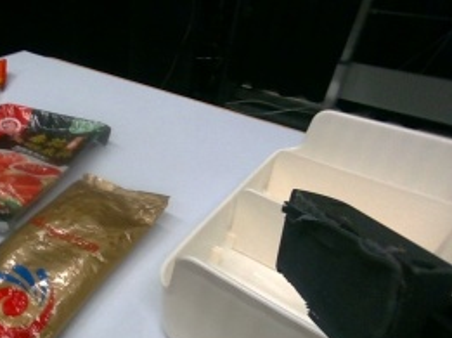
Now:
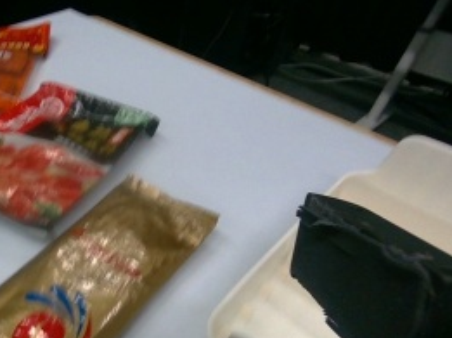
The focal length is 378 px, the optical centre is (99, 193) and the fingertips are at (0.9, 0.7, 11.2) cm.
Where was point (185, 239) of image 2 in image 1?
[139, 219]
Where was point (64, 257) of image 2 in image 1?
[26, 241]
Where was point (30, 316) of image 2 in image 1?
out of view
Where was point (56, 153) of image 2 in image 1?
[14, 158]
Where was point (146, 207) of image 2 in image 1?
[102, 196]
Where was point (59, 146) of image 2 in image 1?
[17, 153]
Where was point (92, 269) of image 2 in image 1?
[52, 249]
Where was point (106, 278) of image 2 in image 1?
[66, 255]
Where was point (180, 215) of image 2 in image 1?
[134, 201]
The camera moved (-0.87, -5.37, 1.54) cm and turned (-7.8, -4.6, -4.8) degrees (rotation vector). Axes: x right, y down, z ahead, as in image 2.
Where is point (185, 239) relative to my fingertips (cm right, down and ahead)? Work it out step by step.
Same point in image 1: (139, 219)
Lens distortion: small
Without the rotation = (139, 219) rotated by (7.8, 4.6, 4.8) degrees = (170, 172)
Parallax in y = 172 − 239 = -67 px
Pixels from centre = 172 − 193 = -21 px
Depth = (focal length × move down − pixels from centre × move ahead) / parallax = (378 × (-5.37) − (-21) × 1.54) / (-67) = (-2029.86 − (-32.34)) / (-67) = -1997.52 / (-67) = 29.8 cm
Right of the camera = (x − centre x) × depth / focal length = (185 − 99) × 29.8 / 378 = 6.8 cm
Down from the camera = (y − centre y) × depth / focal length = (239 − 193) × 29.8 / 378 = 3.6 cm
Offset = (right, down, depth) − fingertips = (6.8, 3.6, 29.8) − (0.9, 0.7, 11.2) = (5.9, 2.9, 18.6) cm
Would closing now pinch that exact spot? no
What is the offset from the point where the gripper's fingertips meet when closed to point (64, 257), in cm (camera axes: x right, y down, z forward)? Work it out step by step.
Same point in image 1: (26, 241)
Lens distortion: small
Without the rotation = (26, 241) rotated by (7.8, 4.6, 4.8) degrees = (56, 184)
Parallax in y = 184 − 257 = -73 px
Pixels from centre = 184 − 193 = -9 px
Depth = (focal length × move down − pixels from centre × move ahead) / parallax = (378 × (-5.37) − (-9) × 1.54) / (-73) = (-2029.86 − (-13.86)) / (-73) = -2016 / (-73) = 27.6 cm
Right of the camera = (x − centre x) × depth / focal length = (64 − 99) × 27.6 / 378 = -2.6 cm
Down from the camera = (y − centre y) × depth / focal length = (257 − 193) × 27.6 / 378 = 4.7 cm
Offset = (right, down, depth) − fingertips = (-2.6, 4.7, 27.6) − (0.9, 0.7, 11.2) = (-3.5, 4.0, 16.4) cm
Would closing now pinch that exact spot? no
